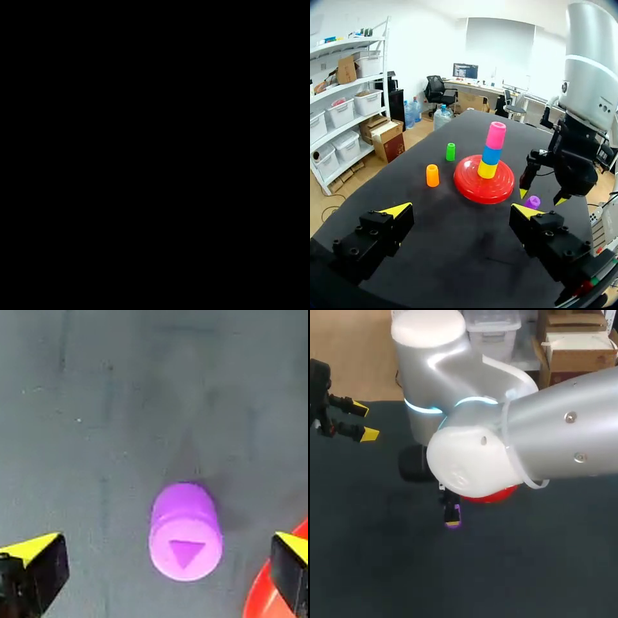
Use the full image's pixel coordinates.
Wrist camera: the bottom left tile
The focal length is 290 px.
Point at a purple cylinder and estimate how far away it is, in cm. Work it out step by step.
Pixel: (185, 531)
Opposite edges: (150, 532), (220, 532)
Span in the image = 220 − 150 = 70 px
True span ≈ 2.7 cm
Distance from the camera = focal length × true span ÷ span in the image = 290 × 2.7 ÷ 70 = 11.2 cm
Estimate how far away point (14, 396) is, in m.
0.160
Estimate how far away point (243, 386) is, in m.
0.156
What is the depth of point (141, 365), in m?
0.157
